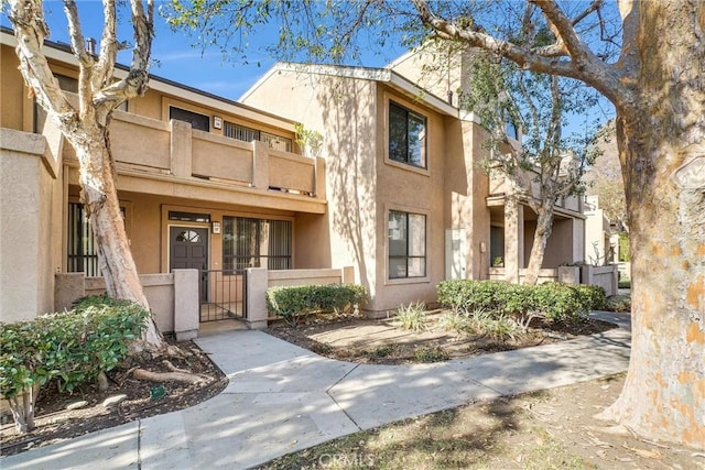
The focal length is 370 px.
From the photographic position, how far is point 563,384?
4.92 m

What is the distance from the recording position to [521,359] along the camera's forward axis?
6.11 m

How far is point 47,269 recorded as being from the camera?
5.16m

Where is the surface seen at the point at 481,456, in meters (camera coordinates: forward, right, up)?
(3.17, 1.11, -1.91)

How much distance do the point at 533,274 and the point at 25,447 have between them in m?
9.84

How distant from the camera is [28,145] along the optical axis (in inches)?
164

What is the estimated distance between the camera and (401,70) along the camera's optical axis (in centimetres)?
1552

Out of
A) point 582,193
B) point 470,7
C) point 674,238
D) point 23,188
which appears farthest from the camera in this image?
point 582,193

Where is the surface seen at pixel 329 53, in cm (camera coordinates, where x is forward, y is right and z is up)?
(733, -45, 362)

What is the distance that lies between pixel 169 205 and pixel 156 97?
9.99ft

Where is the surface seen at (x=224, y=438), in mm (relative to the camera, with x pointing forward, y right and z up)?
(3516, -1226, -1947)

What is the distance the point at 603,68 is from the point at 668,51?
1.79ft

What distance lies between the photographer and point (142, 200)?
394 inches

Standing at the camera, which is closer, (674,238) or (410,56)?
(674,238)

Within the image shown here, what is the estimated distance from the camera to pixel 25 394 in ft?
12.3

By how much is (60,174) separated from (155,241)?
405 cm

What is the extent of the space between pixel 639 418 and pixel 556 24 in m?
4.02

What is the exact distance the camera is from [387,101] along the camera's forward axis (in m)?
10.4

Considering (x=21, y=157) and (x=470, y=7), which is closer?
(x=21, y=157)

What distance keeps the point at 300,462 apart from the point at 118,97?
595cm

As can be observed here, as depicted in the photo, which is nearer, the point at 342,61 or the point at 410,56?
the point at 342,61

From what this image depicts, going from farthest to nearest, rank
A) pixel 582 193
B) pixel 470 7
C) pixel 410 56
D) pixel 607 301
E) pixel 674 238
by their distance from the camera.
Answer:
pixel 410 56 > pixel 607 301 > pixel 582 193 > pixel 470 7 > pixel 674 238

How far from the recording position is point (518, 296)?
27.0 ft
